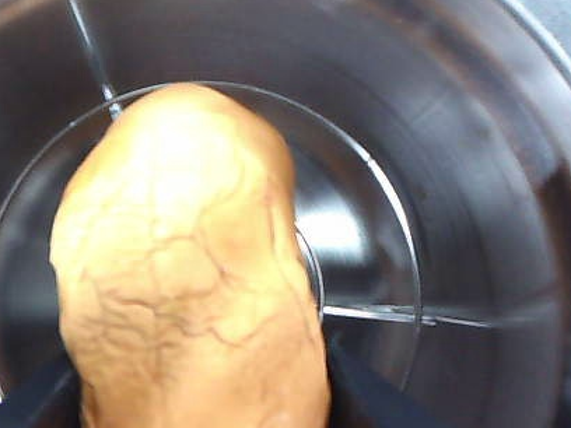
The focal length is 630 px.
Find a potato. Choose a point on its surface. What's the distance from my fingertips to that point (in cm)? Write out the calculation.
Where the fingertips would meet: pixel (205, 364), depth ~ 12.3 cm
Potato: pixel (189, 301), depth ~ 10.0 cm
Ahead = object depth - fingertip depth = 10.0 - 12.3 = -2.3 cm
Right of the fingertips ~ -0.3 cm
Down from the fingertips ~ -1.6 cm
Distance = sqrt(ahead**2 + right**2 + down**2) = sqrt((-2.3)**2 + (-0.3)**2 + (-1.6)**2) = 2.8 cm
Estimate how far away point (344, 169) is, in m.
0.187
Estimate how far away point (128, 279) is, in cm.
10.1
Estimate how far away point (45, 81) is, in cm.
13.6
